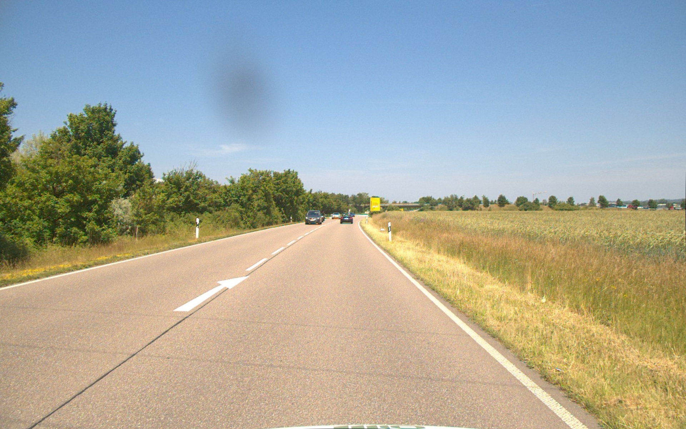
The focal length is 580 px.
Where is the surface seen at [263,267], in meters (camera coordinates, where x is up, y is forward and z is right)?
(-1.47, 15.85, -2.34)

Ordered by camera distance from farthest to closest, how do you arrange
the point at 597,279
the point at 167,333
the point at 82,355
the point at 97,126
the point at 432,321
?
the point at 97,126
the point at 597,279
the point at 432,321
the point at 167,333
the point at 82,355

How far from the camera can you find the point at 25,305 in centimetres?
916

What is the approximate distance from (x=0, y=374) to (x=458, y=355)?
14.7 ft

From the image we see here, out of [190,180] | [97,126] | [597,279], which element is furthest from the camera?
[190,180]

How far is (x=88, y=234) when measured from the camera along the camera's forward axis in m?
23.8

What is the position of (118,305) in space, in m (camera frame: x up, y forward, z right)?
(-1.44, 9.22, -3.68)

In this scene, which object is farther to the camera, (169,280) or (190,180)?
(190,180)

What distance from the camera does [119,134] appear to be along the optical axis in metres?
41.5

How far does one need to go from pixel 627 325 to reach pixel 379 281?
577 centimetres

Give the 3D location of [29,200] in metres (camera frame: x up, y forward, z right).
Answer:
(0.42, 24.28, -13.45)

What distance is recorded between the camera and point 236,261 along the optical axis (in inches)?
695

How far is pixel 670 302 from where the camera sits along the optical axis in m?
8.69

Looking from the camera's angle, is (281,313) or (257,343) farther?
(281,313)

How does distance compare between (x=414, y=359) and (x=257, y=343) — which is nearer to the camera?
(x=414, y=359)

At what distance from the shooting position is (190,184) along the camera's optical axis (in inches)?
1766

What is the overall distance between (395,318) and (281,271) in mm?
6825

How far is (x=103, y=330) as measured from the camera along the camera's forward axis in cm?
738

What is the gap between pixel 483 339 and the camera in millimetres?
7137

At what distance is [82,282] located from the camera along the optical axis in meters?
12.0

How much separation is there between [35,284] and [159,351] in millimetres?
6828

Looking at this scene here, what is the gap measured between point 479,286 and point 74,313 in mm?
7498

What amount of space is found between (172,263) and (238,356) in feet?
36.9
